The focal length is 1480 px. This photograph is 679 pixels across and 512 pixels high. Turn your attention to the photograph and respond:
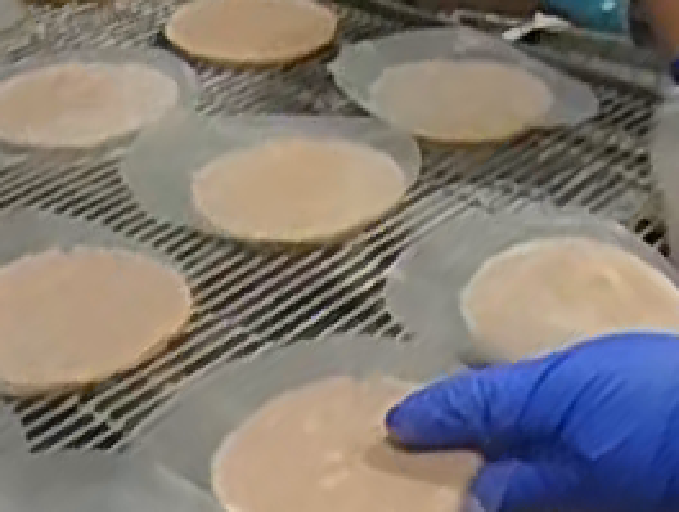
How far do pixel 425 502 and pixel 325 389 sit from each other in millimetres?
62

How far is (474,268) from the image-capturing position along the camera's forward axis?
0.55m

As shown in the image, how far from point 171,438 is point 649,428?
15.7 cm

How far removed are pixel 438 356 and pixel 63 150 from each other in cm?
22.3

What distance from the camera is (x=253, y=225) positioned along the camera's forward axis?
0.58 metres

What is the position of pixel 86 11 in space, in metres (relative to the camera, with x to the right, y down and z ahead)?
(-0.132, -0.128, 0.784)

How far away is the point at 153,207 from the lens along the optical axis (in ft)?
1.94

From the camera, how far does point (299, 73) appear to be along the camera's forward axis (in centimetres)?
70.2

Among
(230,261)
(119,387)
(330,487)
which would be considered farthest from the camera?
(230,261)

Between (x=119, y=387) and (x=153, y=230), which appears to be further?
(x=153, y=230)

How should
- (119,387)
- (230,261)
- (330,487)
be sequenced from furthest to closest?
(230,261) > (119,387) > (330,487)

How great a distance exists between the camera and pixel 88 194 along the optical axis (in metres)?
0.60

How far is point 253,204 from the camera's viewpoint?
1.953 ft

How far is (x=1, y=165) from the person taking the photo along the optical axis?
63.3 cm

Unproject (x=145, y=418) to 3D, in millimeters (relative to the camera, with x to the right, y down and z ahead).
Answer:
(-64, 53, 491)

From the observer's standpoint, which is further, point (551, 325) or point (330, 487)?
point (551, 325)

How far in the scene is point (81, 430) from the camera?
19.09 inches

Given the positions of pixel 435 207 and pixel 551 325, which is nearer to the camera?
pixel 551 325

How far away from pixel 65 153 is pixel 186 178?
6.6cm

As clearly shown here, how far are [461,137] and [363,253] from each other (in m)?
0.11

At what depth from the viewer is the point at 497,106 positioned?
67.3 centimetres

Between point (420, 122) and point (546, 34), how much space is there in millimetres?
747

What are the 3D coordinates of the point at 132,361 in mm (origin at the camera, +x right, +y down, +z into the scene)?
(-71, 36, 513)
